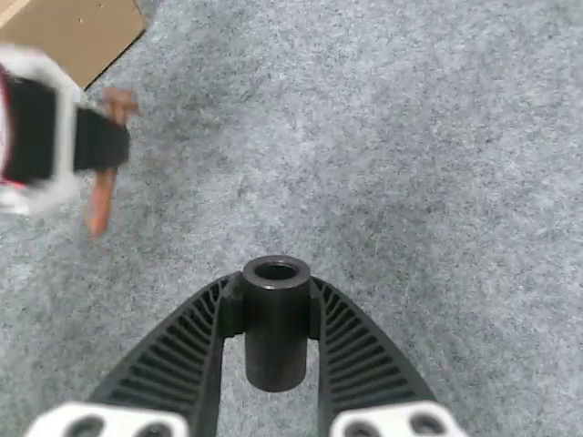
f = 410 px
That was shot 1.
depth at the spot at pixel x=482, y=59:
26.0cm
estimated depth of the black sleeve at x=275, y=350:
11.5cm
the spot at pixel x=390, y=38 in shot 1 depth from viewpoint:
27.5cm
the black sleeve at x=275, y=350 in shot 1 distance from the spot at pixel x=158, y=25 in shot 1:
27.9cm
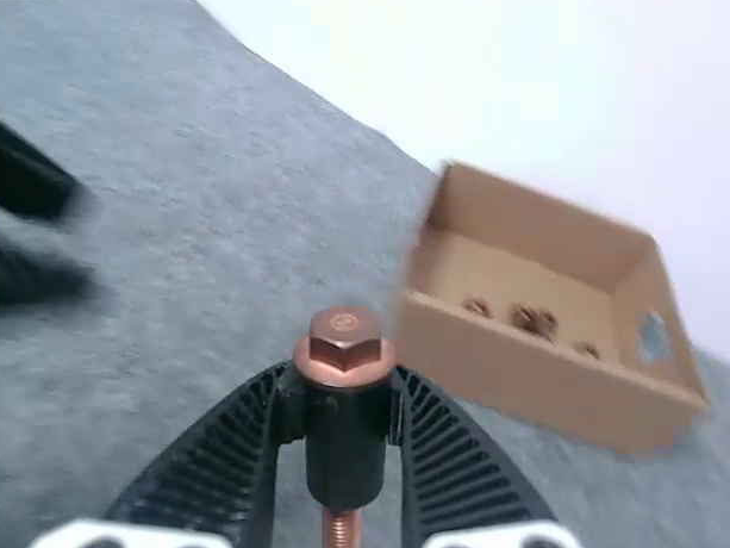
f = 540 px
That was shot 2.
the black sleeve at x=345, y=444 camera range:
12.0cm
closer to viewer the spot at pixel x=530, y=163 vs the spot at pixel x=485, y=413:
the spot at pixel x=485, y=413
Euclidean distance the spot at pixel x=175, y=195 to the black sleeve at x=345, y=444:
34.3cm
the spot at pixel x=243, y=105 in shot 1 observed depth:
27.1cm
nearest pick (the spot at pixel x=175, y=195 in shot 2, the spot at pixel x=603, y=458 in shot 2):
the spot at pixel x=603, y=458 in shot 2
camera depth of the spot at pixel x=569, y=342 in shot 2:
42.0cm
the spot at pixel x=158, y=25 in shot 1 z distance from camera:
30.5cm
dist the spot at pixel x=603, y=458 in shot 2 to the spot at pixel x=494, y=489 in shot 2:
30.3cm
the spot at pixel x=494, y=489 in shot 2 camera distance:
8.9cm
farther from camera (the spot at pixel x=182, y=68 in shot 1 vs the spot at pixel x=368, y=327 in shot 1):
the spot at pixel x=182, y=68 in shot 1
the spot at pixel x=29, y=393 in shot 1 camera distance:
22.5cm
